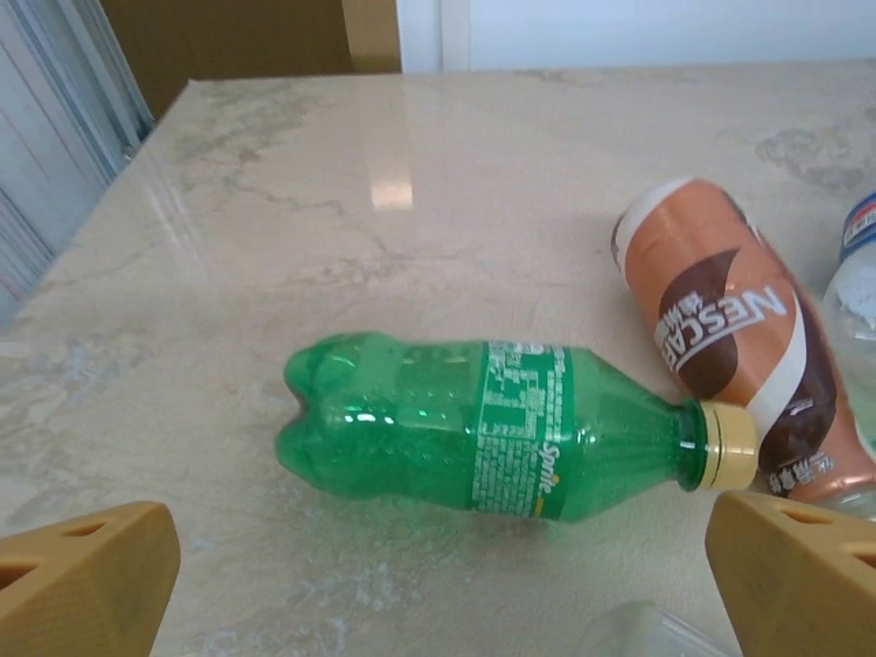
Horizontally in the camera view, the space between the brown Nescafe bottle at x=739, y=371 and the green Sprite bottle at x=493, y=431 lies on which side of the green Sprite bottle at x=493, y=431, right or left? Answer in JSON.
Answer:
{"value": "right"}
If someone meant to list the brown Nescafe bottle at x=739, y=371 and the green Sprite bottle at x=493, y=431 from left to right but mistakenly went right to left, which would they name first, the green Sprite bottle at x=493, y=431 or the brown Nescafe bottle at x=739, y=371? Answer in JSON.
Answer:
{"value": "the brown Nescafe bottle"}
